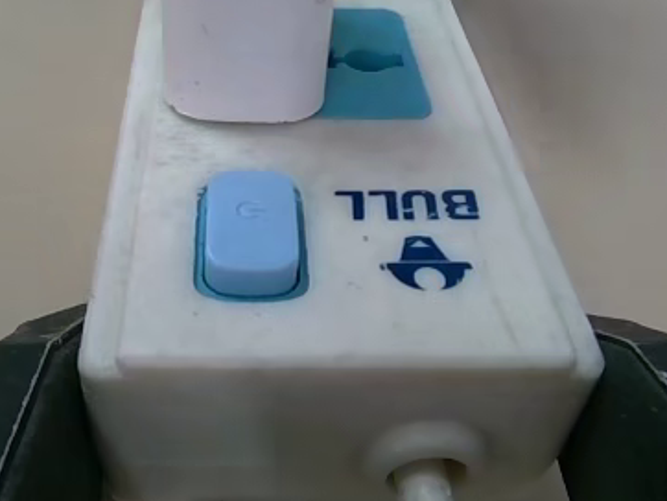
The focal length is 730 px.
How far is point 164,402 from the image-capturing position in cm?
7.3

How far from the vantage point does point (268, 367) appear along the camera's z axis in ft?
0.238

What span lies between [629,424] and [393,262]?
0.029 m

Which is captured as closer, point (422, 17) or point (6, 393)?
point (6, 393)

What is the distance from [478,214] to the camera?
0.091 meters

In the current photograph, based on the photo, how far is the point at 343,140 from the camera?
0.321 feet

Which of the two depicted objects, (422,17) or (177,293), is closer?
(177,293)

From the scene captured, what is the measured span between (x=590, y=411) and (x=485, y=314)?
0.054 ft

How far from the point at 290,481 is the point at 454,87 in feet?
0.203

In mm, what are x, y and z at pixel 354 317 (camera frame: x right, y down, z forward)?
(2, 7, 77)

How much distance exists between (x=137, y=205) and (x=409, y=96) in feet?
0.143

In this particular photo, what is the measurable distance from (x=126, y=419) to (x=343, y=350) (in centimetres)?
2.4

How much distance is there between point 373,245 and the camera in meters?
0.085

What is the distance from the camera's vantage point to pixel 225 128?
9.7 centimetres

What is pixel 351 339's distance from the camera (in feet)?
0.247

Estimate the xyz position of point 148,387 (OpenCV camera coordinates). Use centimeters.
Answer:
(-1.9, 1.4, 7.1)

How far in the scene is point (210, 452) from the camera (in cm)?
7.9

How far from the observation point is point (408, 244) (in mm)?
86

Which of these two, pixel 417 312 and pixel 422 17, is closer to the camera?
pixel 417 312

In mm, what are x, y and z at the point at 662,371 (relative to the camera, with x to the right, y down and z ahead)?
(32, 12, 74)

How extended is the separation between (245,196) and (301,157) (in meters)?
0.014
